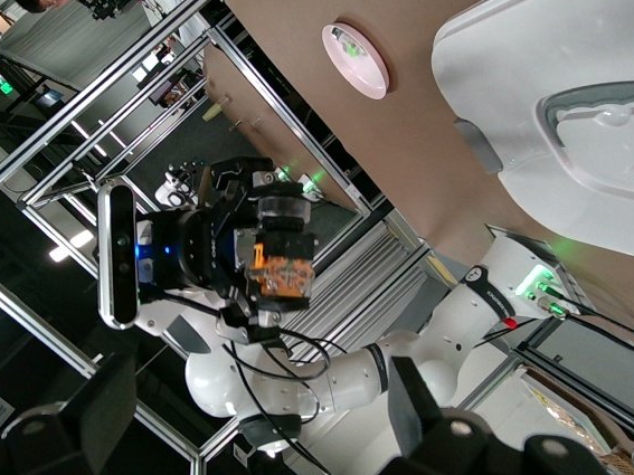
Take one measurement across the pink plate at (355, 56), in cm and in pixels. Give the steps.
Real size: about 17.4 cm
Opposite edges: (329, 26), (385, 93)
Apparent size = sqrt((385 - 329)^2 + (93 - 26)^2) = 87 px
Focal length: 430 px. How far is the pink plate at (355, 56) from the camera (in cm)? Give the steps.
Depth = focal length * real size / apparent size = 430 * 17.4 / 87 = 86.0 cm
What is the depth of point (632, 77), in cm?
23.7
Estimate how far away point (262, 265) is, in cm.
29.4
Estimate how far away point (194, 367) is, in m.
0.740
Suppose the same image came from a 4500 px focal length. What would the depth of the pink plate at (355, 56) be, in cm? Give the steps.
Depth = focal length * real size / apparent size = 4500 * 17.4 / 87 = 900.0 cm
